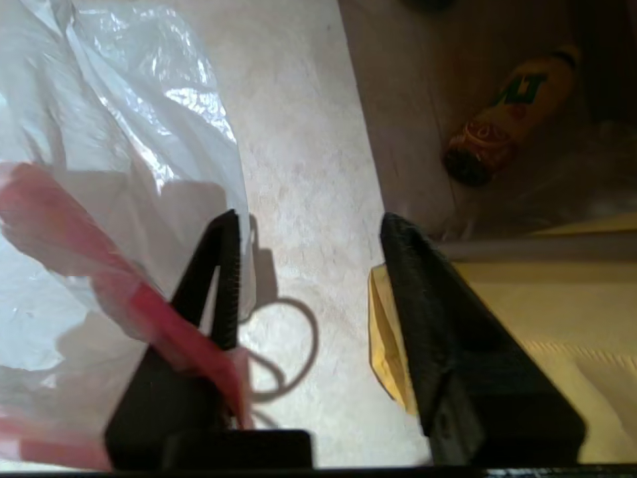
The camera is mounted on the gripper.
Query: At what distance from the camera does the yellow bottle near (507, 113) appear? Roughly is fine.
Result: Looks like 0.45 m.
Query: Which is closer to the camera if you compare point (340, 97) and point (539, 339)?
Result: It looks like point (539, 339) is nearer.
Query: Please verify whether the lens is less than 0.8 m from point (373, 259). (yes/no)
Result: yes
